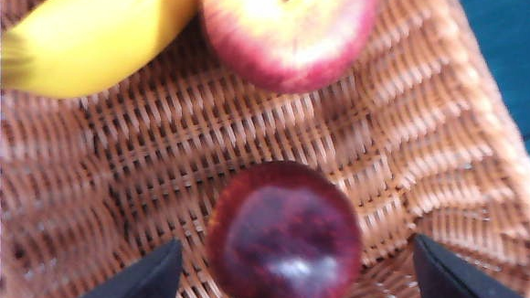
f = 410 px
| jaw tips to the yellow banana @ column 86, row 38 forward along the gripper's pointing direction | 5 centimetres |
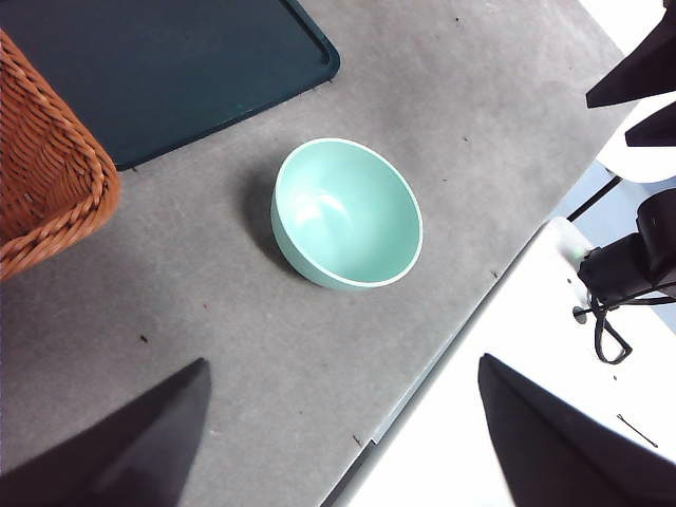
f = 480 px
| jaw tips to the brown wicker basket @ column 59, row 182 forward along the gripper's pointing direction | 17 centimetres |
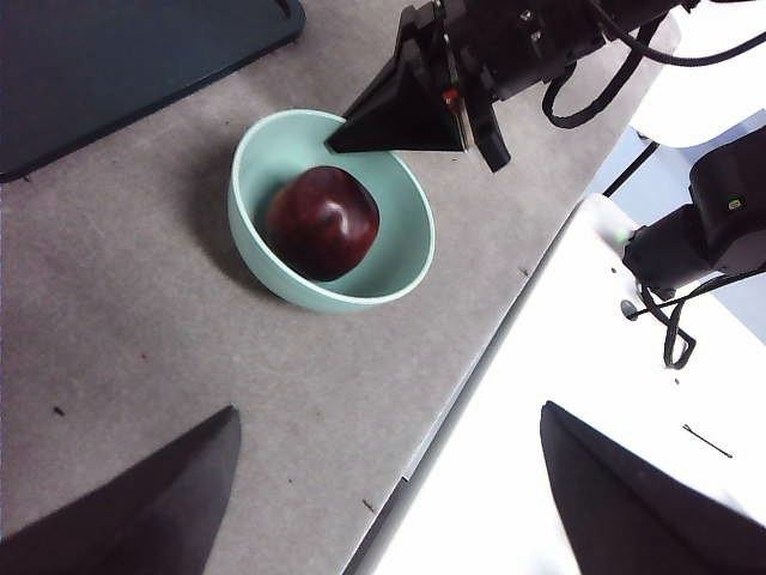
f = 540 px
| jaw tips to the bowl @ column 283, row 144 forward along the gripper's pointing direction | 22 centimetres |
